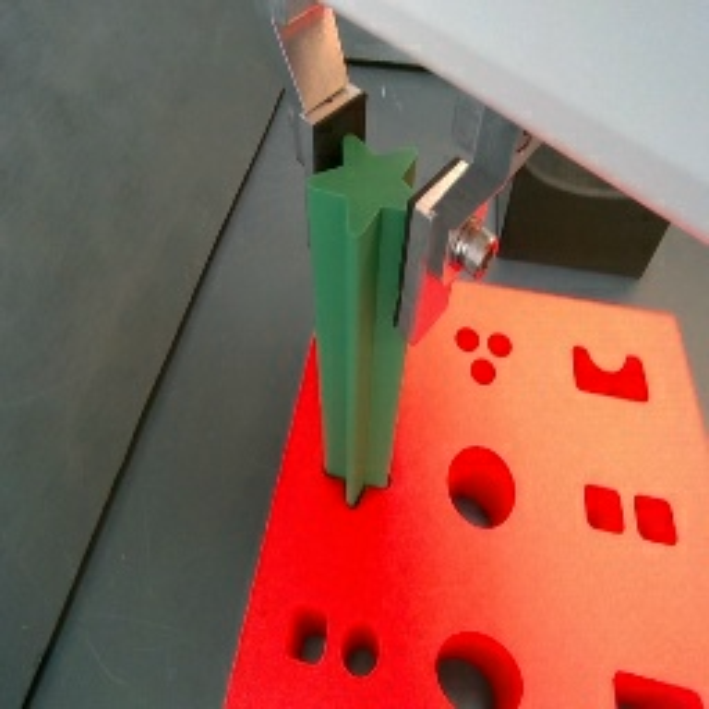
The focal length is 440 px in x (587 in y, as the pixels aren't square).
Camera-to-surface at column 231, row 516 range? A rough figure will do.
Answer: Looks like 283 millimeters.
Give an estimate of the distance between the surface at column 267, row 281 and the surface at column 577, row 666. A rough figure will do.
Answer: I'd say 296 millimeters.
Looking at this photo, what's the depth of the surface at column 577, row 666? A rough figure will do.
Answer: Its depth is about 192 millimeters.
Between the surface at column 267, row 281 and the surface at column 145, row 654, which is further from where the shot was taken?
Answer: The more distant is the surface at column 267, row 281.
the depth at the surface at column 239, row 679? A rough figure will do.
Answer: Around 196 millimeters.
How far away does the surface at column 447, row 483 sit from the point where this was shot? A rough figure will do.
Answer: That's 234 millimeters.
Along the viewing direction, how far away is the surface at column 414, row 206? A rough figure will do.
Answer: It's about 111 millimeters away.
